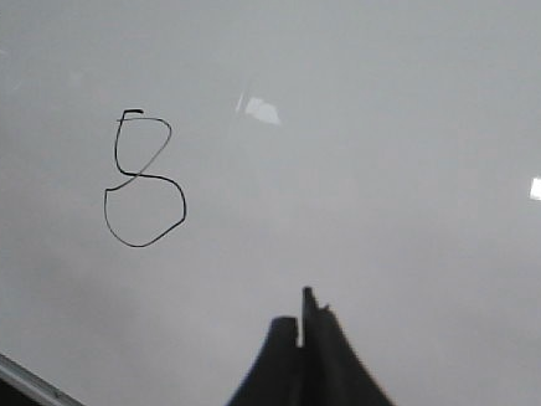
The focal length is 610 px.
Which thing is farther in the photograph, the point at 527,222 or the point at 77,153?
the point at 77,153

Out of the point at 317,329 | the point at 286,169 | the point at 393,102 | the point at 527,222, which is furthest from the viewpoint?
the point at 286,169

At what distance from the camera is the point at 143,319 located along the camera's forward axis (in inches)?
18.46

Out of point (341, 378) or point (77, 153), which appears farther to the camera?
point (77, 153)

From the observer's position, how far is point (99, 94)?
1.639ft

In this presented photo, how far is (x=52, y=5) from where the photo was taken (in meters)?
0.525

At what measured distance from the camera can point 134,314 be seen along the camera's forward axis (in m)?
0.473

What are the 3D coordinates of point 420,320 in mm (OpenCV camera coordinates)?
(92, 73, 376)

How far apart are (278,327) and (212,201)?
1.140 feet

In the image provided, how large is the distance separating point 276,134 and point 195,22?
112 mm

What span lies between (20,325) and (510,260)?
394 millimetres

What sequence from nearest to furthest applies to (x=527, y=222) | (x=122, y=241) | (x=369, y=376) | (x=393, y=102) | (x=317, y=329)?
(x=369, y=376), (x=317, y=329), (x=527, y=222), (x=393, y=102), (x=122, y=241)

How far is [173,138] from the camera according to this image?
46.7cm

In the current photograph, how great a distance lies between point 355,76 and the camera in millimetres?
405

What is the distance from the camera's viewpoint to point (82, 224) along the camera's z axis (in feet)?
1.641

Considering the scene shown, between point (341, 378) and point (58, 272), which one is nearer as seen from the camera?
point (341, 378)

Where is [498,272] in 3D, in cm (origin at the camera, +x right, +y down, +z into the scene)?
(13.4, 4.1, 35.7)

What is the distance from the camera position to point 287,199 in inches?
16.65

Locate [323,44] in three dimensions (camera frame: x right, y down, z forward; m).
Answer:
(0.036, -0.109, 0.416)

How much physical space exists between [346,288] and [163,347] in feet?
0.498

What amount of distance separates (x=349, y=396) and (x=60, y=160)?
1.548ft

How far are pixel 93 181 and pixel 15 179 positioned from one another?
84 mm

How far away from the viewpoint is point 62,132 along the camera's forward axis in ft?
1.687
